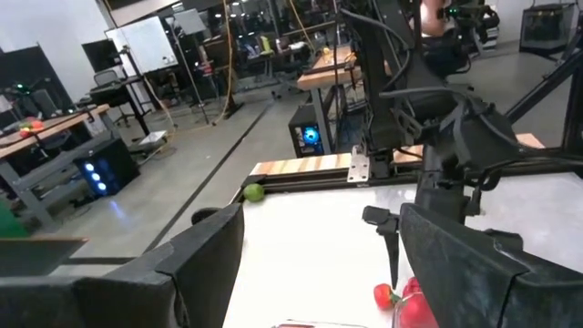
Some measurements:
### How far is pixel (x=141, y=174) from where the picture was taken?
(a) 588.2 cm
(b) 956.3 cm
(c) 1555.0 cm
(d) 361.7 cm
d

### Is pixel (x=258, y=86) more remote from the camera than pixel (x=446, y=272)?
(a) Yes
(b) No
a

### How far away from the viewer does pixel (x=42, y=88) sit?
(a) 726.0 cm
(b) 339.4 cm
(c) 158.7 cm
b

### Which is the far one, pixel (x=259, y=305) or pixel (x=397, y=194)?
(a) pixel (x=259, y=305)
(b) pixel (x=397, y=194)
b

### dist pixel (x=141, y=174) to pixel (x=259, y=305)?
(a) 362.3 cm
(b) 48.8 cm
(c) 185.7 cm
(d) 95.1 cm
a

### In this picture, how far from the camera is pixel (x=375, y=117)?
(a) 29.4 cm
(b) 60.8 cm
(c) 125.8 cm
b

